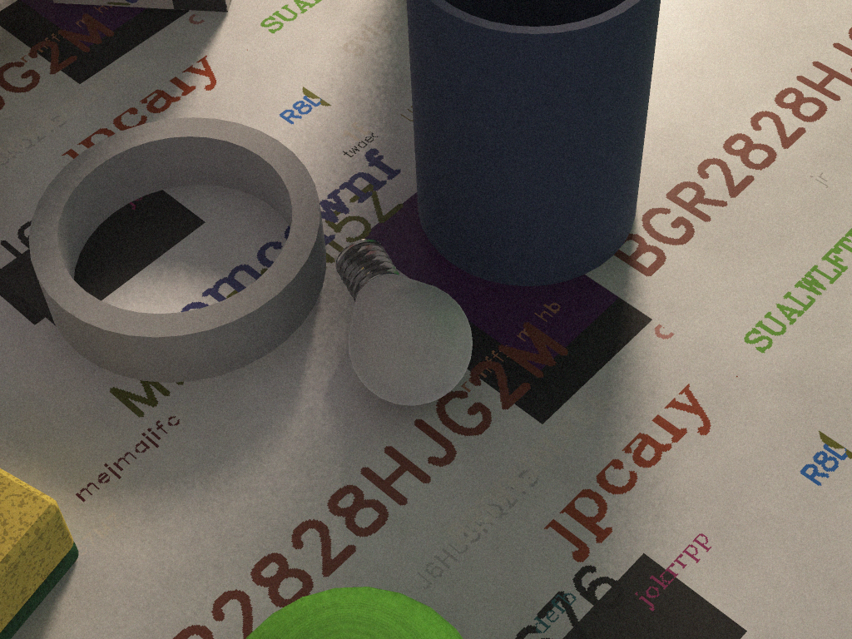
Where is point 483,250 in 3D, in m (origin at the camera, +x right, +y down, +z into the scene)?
(0.019, -0.022, 0.484)

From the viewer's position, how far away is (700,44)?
56.1cm

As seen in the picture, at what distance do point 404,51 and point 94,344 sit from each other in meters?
0.174

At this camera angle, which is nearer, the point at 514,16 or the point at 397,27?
the point at 514,16

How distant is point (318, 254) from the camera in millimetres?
483

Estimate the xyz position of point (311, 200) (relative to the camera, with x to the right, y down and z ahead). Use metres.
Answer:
(-0.037, -0.039, 0.487)

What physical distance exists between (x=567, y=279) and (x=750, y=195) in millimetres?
75

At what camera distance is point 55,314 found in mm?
476

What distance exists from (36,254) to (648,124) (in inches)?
8.60

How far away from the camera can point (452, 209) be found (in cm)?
47.8

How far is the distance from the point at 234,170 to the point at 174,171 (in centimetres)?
2.2

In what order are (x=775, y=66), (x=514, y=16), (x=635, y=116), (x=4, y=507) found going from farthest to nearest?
(x=775, y=66)
(x=514, y=16)
(x=635, y=116)
(x=4, y=507)

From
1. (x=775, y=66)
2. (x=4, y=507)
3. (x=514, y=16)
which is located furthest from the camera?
(x=775, y=66)

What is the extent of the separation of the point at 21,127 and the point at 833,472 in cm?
31.0

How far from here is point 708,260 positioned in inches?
19.60

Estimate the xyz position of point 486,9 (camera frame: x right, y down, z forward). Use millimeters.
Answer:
(20, -101, 490)

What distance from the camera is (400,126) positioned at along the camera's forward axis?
21.27 inches

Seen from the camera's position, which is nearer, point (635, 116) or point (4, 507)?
point (4, 507)

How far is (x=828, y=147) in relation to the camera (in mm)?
527

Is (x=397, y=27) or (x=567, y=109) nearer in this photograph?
(x=567, y=109)

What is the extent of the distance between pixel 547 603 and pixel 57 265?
0.613ft

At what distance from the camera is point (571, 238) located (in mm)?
477

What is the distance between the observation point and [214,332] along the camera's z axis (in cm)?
45.8
